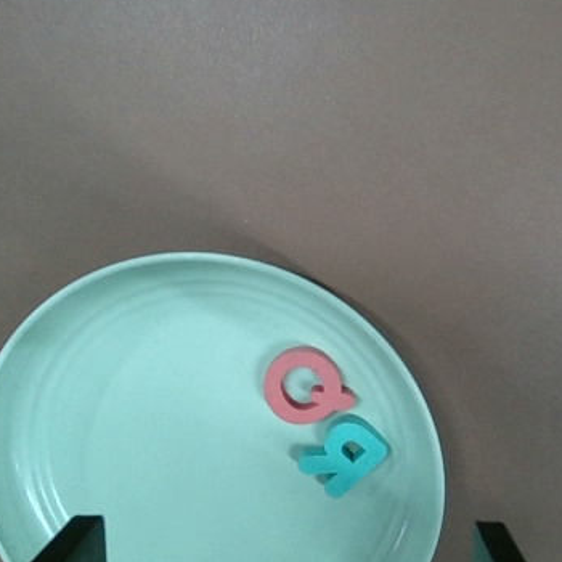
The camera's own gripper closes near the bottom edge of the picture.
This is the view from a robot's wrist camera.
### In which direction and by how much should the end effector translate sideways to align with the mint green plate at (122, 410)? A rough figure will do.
Roughly 3 inches left for the mint green plate.

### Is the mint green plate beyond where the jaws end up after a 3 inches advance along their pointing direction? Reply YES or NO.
YES

